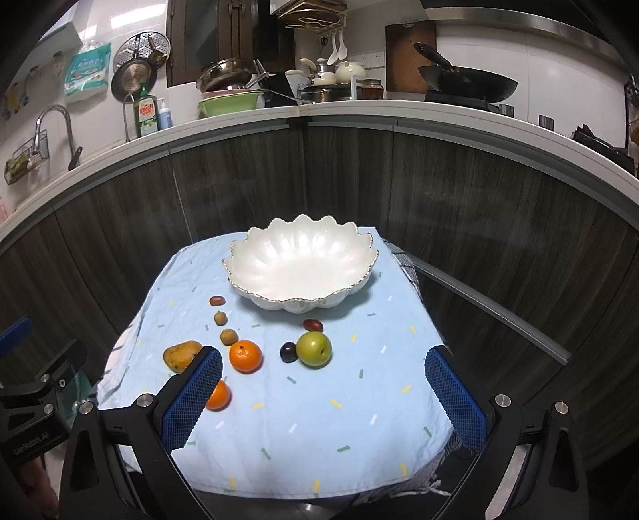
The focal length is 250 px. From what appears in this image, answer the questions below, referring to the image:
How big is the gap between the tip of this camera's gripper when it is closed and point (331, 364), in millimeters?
218

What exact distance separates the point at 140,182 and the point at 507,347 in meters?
1.042

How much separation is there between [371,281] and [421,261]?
21.2 cm

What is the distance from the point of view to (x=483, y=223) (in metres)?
0.415

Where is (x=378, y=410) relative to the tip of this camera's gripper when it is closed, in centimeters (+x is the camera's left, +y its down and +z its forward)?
(-6.8, 12.8, 13.6)

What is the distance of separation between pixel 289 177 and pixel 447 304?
0.649 metres

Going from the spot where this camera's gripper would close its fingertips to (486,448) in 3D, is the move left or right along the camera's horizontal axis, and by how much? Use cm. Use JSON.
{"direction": "right", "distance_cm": 4.3}

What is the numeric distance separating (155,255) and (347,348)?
2.084 ft

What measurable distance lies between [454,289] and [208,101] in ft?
3.515

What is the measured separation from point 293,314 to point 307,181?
23.36 inches

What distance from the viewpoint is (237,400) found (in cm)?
28.3

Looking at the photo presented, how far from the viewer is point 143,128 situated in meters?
0.684

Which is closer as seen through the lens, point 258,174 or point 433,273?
point 433,273

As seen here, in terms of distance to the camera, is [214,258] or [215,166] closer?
[214,258]

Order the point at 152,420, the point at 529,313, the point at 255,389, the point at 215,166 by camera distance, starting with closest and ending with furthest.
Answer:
the point at 152,420
the point at 255,389
the point at 529,313
the point at 215,166

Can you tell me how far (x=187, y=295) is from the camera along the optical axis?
17.84 inches

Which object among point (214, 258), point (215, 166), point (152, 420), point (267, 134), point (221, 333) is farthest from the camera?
point (267, 134)

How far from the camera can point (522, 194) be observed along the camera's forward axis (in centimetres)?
31.8

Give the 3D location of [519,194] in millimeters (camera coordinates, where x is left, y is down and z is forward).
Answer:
(-358, -149, 324)

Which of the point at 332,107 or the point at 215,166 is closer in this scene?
the point at 332,107

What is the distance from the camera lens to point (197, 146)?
0.561 m

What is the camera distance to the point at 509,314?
0.434 m

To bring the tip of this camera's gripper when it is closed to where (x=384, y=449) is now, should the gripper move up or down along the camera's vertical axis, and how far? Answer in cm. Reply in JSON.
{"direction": "down", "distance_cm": 15.8}

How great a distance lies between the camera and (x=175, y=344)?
0.355 m

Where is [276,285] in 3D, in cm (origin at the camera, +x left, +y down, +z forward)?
(8.9, 1.8, 46.7)

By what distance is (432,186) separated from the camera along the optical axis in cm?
47.9

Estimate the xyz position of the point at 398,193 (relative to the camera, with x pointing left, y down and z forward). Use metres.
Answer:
(-0.186, -0.204, 0.561)
